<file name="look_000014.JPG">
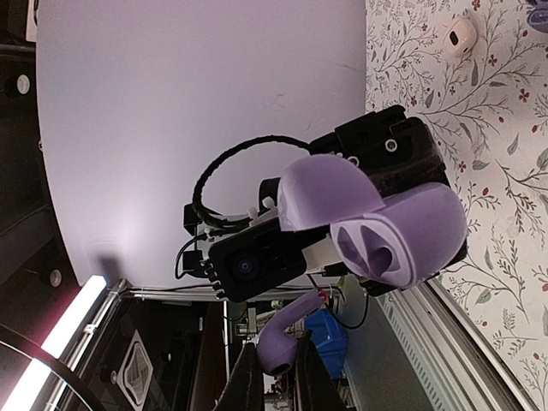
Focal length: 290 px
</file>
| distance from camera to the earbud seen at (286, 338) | 3.4 in |
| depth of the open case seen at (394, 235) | 2.3 in |
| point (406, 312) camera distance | 18.2 in |
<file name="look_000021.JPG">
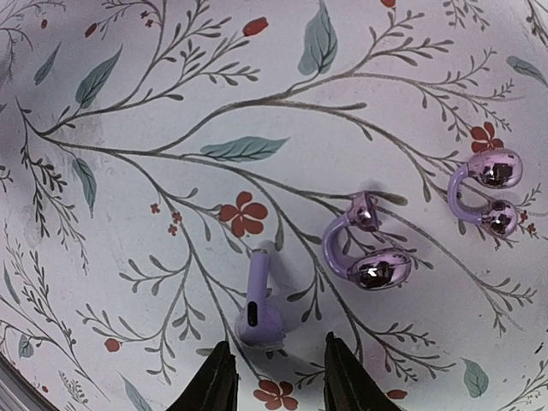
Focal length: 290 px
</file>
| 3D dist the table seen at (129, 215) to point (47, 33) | 4.7 in |
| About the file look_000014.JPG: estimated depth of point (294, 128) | 29.1 in |
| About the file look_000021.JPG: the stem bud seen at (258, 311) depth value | 3.5 in |
